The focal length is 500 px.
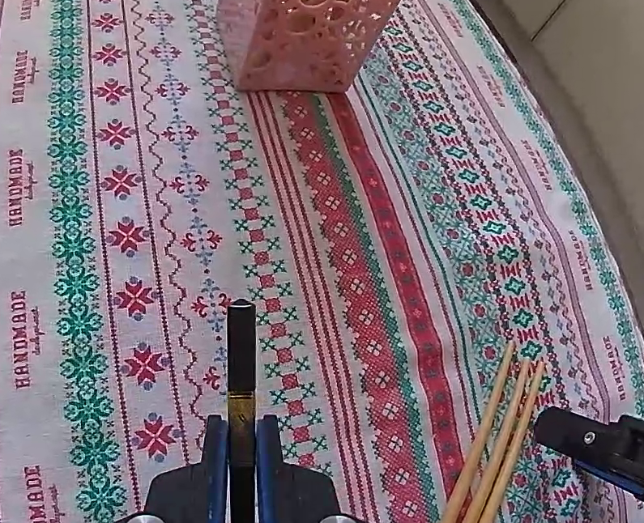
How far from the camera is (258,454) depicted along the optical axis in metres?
0.091

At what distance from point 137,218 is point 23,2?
176 millimetres

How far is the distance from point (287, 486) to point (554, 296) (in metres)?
0.238

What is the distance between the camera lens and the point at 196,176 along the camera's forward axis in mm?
226

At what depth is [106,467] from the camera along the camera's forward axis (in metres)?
0.159

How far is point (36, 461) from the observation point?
0.491 ft

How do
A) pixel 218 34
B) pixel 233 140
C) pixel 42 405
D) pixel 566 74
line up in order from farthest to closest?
pixel 566 74, pixel 218 34, pixel 233 140, pixel 42 405

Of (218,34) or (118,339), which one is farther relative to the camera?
(218,34)

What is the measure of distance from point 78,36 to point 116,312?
16.6cm

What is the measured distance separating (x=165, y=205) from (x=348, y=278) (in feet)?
0.291

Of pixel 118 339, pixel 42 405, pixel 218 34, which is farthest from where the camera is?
pixel 218 34

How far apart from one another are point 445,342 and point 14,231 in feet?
0.660

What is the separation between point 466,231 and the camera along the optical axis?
10.45 inches

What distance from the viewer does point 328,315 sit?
21.7 centimetres

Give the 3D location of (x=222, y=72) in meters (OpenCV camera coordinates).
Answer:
(-0.052, -0.105, 0.258)

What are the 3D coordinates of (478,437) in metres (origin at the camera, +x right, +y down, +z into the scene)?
(0.074, 0.078, 0.213)

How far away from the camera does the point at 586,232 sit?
0.306m

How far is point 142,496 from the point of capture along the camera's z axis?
0.158 m

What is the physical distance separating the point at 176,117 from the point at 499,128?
21.2 centimetres

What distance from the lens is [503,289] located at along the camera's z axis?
0.257 metres

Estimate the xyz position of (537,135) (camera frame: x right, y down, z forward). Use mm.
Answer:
(159, -93, 334)

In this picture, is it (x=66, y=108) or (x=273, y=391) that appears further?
(x=66, y=108)

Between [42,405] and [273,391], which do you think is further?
[273,391]
